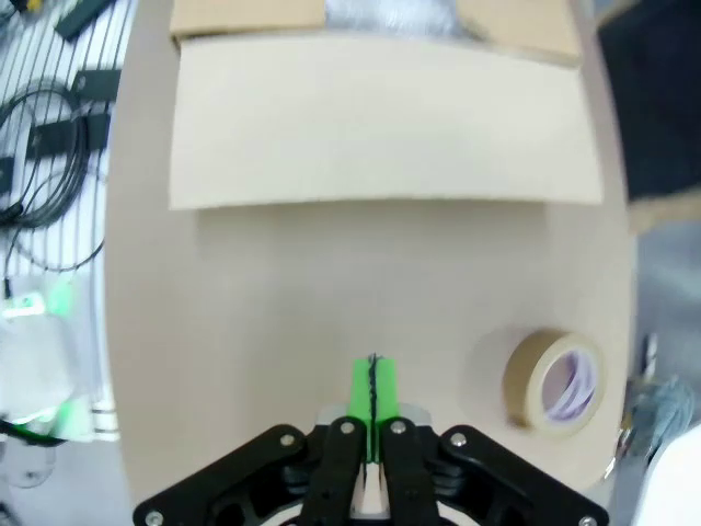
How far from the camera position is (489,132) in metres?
0.266

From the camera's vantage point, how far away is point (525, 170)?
0.884 ft

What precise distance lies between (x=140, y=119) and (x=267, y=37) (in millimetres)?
171

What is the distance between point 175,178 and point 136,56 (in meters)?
0.219

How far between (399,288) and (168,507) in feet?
1.017

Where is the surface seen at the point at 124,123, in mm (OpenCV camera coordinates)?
(-229, -151, 329)

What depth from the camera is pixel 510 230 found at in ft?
1.258

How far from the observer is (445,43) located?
268 millimetres

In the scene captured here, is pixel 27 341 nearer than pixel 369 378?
No

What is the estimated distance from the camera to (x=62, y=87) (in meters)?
0.424

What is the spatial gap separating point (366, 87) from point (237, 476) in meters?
0.252

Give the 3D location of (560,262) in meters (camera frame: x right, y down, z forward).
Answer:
(0.232, -0.012, 0.392)

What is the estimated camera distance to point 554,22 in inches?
11.10

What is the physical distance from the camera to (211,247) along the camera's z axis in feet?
1.122

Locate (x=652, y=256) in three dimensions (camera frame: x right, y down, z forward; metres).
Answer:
(1.416, -0.075, 1.453)

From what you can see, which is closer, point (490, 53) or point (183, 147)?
point (183, 147)

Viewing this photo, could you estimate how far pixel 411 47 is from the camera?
26.3cm

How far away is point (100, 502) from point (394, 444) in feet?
4.911

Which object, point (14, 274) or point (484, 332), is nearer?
point (484, 332)

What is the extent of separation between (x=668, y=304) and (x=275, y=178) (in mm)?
2042

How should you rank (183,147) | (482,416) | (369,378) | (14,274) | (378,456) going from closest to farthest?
(378,456)
(369,378)
(183,147)
(482,416)
(14,274)

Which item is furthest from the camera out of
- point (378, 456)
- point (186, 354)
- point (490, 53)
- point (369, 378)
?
point (186, 354)

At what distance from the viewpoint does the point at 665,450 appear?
443 millimetres
